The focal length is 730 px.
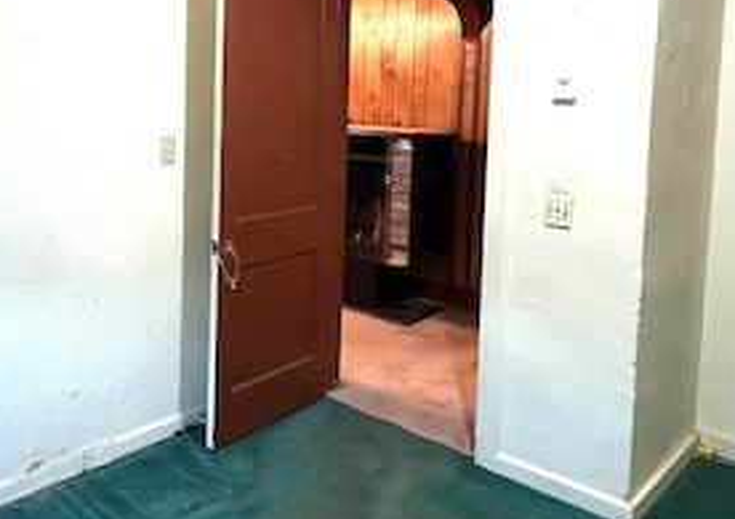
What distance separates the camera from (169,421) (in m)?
2.89

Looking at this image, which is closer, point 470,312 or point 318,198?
point 318,198

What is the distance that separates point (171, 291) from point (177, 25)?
1.03m

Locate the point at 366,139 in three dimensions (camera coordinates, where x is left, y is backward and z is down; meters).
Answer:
(0.04, -4.75, -0.78)

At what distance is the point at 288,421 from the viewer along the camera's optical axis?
10.4 feet

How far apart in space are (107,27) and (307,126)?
0.99m

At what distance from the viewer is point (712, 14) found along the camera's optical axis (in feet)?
9.41

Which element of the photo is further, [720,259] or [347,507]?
[720,259]

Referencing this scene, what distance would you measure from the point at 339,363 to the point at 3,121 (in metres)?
2.15

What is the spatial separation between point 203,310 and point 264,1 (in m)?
1.25

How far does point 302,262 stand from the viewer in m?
3.16

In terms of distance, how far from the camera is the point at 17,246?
2.18m

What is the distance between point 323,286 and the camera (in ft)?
10.9

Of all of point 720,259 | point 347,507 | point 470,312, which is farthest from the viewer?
point 470,312

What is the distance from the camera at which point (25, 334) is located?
2259 mm

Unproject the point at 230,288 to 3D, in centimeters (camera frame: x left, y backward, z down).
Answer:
(53, -275, 11)

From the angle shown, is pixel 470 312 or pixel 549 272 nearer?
pixel 549 272

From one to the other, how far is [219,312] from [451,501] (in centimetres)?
101

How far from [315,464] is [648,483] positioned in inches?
43.6

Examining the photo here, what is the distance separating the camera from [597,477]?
2.75m

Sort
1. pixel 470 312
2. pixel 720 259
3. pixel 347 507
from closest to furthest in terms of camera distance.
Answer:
pixel 347 507 < pixel 720 259 < pixel 470 312

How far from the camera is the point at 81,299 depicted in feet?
7.97

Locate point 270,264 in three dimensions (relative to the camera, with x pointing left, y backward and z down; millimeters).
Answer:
(412, -2961, 18)
